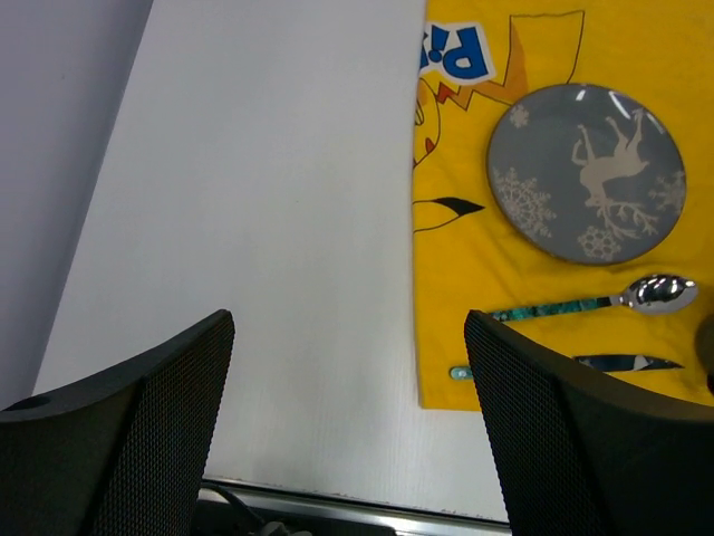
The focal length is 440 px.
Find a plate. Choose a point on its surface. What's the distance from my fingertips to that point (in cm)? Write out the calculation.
Where the fingertips would meet: pixel (348, 324), depth ≈ 14.9 cm
Plate: pixel (586, 168), depth ≈ 48.2 cm
Forward = object depth − fingertip depth = 48.2 − 14.9 = 33.3 cm
Right of the fingertips ≈ 25.6 cm
Down from the fingertips ≈ -13.1 cm
Distance = √(forward² + right² + down²) = √(33.3² + 25.6² + (-13.1)²) = 44.0 cm
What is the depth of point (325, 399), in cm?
43.2
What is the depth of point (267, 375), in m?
0.438
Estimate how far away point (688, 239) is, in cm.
46.3
